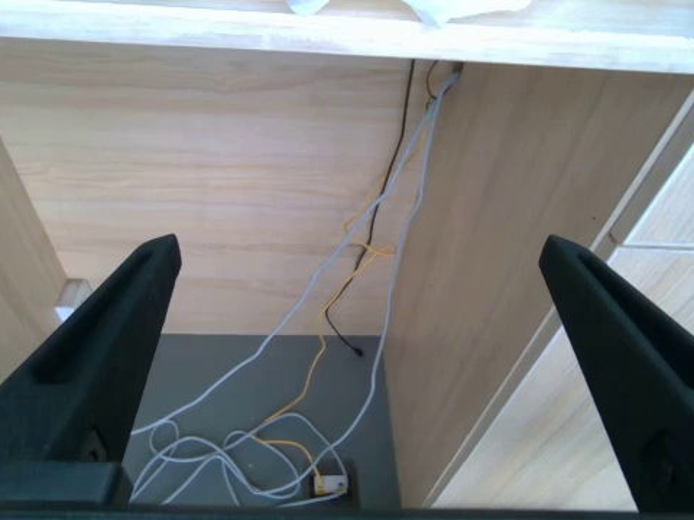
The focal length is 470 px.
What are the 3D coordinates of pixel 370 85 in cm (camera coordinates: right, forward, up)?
(3.4, 74.2, 26.6)

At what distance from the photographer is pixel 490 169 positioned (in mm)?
576

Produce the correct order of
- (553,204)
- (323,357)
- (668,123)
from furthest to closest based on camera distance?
1. (323,357)
2. (553,204)
3. (668,123)

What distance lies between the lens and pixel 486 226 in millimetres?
587

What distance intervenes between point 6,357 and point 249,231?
0.478 meters

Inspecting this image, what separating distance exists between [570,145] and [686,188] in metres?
0.096

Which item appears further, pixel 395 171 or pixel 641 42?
pixel 395 171

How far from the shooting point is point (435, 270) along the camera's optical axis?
775mm

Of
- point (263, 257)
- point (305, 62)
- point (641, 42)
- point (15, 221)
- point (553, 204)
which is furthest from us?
point (263, 257)

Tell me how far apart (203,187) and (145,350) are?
2.630ft

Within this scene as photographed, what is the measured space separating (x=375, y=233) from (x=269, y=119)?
307 millimetres

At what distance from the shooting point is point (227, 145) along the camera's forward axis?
804mm

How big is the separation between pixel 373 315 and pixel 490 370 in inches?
23.07

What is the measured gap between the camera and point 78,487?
0.063 metres

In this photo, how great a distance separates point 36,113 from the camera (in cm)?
74.2

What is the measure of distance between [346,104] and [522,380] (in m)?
0.491

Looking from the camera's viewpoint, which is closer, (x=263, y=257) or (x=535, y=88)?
(x=535, y=88)

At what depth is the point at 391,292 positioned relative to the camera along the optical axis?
1075 mm

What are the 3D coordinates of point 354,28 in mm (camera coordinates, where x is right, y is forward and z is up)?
(3, 243, 116)

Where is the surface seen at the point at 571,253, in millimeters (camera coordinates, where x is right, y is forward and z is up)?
(57, 124, 2)

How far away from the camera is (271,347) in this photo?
1.148 m

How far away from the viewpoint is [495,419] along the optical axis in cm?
55.3

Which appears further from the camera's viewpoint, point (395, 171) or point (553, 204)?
point (395, 171)
